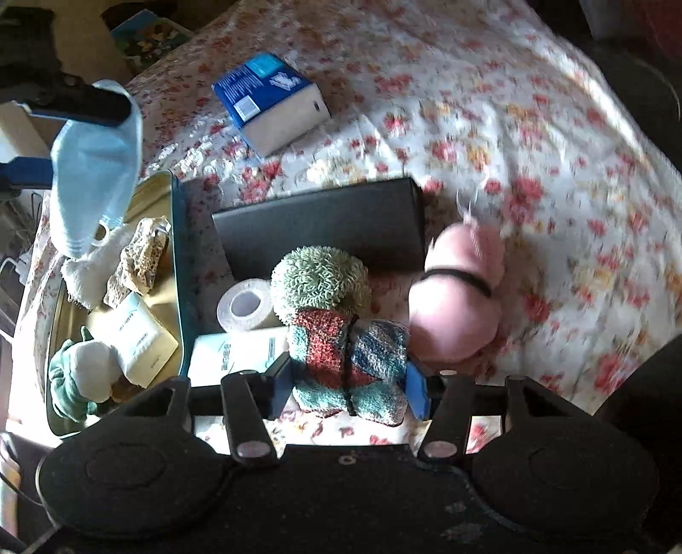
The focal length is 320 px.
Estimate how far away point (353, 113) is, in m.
0.326
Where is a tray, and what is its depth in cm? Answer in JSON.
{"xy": [179, 273], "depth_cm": 25.5}
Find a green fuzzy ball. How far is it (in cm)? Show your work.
Pixel: (320, 281)
Opposite edges: (271, 291), (368, 275)
Span in pixels = √((368 - 271)² + (291 - 275)²) = 98 px
True span ≈ 6.1 cm
Depth = focal length · true span / span in pixels = 320 · 6.1 / 98 = 19.9 cm
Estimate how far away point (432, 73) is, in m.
0.340
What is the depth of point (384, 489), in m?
0.047
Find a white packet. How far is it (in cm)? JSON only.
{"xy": [230, 354], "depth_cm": 18.9}
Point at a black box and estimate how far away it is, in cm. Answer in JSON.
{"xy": [324, 226], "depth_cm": 22.1}
